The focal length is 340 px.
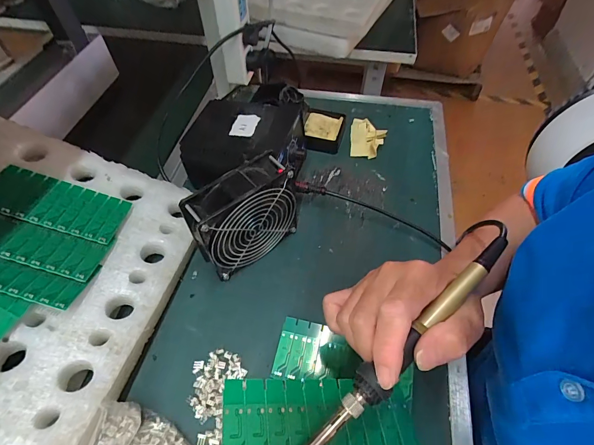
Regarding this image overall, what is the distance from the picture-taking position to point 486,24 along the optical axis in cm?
170.4

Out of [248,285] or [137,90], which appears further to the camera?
[137,90]

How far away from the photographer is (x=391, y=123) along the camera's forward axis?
590 mm

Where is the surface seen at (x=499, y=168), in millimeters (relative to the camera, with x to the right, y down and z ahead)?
(1012, -271, 1709)

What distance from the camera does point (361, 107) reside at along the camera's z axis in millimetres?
612

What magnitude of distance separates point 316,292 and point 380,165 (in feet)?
0.76

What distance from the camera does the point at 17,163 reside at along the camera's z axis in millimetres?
399

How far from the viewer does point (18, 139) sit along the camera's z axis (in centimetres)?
41.3

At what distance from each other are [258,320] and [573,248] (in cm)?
29.5

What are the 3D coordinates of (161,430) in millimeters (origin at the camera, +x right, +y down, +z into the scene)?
(-125, 192, 316)

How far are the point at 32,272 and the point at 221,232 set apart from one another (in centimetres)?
18.3

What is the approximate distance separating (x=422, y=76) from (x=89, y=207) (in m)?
1.85

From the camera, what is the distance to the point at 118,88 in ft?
2.89

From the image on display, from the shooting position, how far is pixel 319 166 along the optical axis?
528 millimetres

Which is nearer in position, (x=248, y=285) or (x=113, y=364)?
(x=113, y=364)

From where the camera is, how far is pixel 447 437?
31.9cm

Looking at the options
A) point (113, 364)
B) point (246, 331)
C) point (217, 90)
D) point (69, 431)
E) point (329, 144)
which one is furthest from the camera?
point (217, 90)

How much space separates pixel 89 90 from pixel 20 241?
0.36 m

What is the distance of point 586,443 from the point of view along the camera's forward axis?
191 mm

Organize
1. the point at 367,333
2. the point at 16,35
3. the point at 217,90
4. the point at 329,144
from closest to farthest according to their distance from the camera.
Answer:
the point at 367,333 < the point at 329,144 < the point at 217,90 < the point at 16,35

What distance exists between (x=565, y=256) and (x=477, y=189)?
149.5 centimetres

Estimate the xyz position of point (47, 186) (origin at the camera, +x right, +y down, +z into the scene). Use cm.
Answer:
(-28.5, -4.1, 39.1)

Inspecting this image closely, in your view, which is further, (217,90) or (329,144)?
(217,90)
